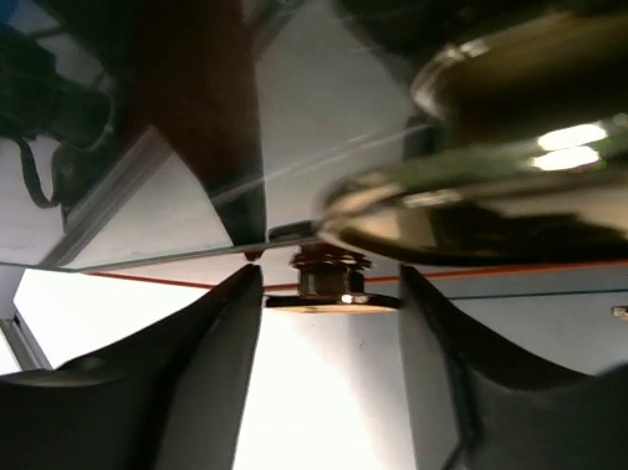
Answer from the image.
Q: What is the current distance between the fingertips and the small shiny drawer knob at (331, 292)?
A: Roughly 0.5 cm.
